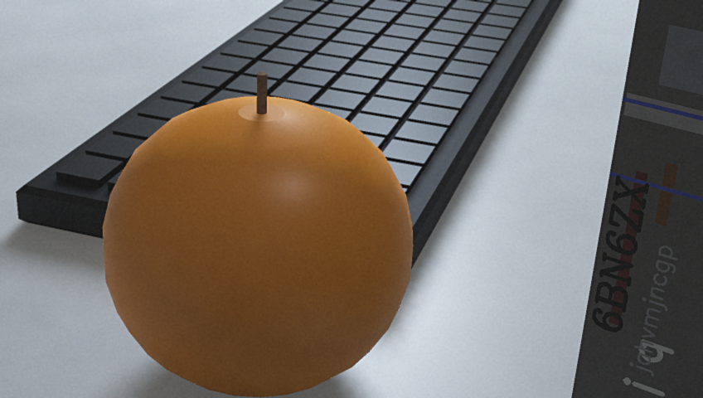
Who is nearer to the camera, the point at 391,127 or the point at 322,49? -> The point at 391,127.
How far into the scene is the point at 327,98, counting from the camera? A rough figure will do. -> 17 in.
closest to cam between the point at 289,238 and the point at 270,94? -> The point at 289,238.
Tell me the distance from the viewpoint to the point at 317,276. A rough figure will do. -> 10 in.
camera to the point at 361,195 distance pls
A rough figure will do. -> 10 in.
